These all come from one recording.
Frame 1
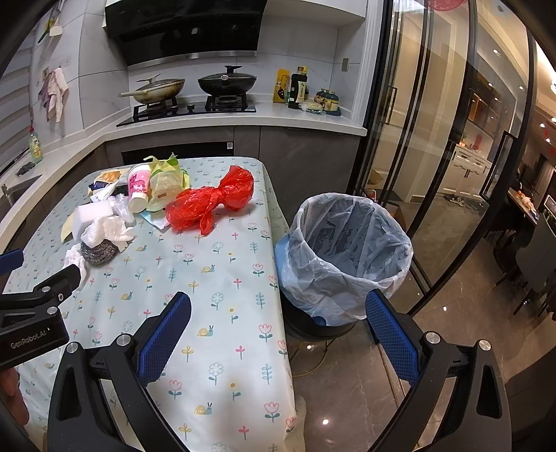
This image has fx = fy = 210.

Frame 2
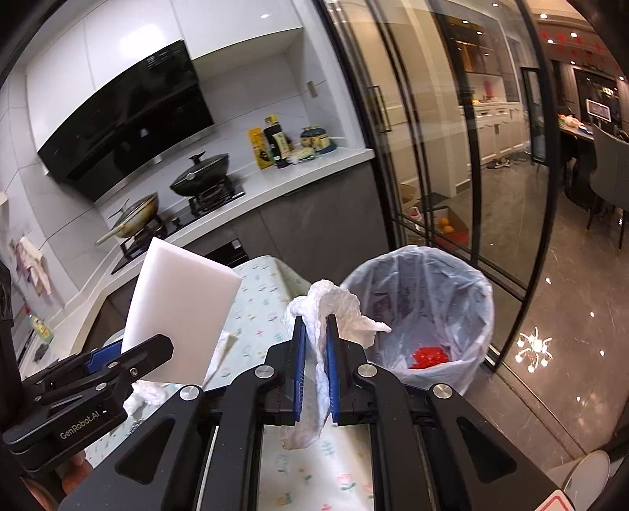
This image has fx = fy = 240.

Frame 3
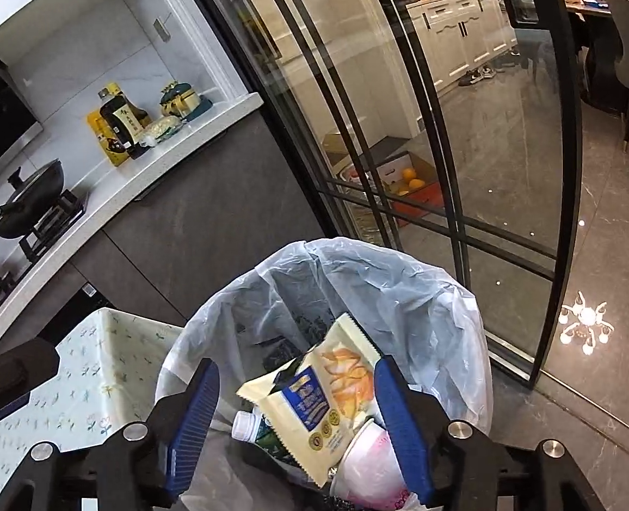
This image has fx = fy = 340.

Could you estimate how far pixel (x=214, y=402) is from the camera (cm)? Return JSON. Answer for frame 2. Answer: {"answer_cm": 6.5}
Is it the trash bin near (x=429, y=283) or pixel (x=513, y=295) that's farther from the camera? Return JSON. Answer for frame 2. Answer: {"answer": "pixel (x=513, y=295)"}
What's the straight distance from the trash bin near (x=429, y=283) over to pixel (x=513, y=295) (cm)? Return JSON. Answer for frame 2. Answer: {"answer_cm": 44.6}
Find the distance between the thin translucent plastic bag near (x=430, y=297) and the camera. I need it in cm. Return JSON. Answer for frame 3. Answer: {"answer_cm": 23.9}
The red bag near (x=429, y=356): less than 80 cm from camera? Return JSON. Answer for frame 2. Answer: {"answer": true}
